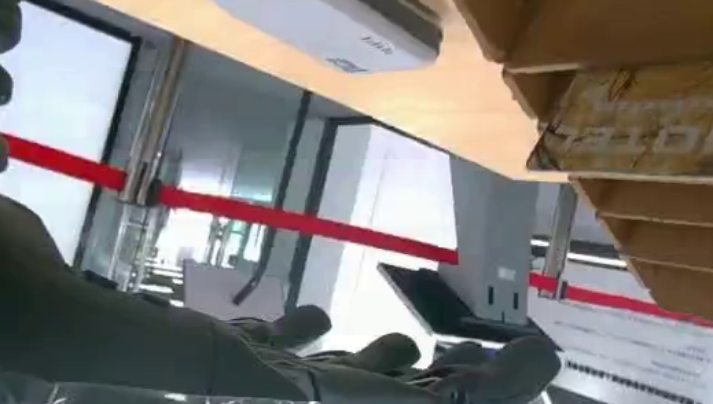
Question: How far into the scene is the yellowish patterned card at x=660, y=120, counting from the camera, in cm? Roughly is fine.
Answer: ~12 cm

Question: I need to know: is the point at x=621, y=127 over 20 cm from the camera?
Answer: no

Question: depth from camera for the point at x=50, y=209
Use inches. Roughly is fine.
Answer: ~122 in

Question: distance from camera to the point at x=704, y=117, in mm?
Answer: ~114 mm

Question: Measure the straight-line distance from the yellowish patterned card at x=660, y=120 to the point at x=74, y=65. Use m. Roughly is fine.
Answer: ~3.60 m

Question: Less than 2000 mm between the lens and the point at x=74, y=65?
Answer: no

